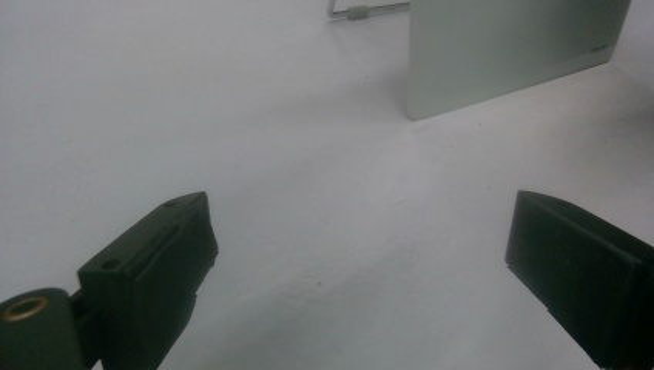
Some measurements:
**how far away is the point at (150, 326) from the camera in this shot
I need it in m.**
0.065 metres

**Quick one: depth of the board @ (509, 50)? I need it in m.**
0.221 metres

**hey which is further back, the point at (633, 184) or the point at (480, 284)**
the point at (633, 184)

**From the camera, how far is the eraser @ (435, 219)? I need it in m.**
No eraser in view, so I can't say.

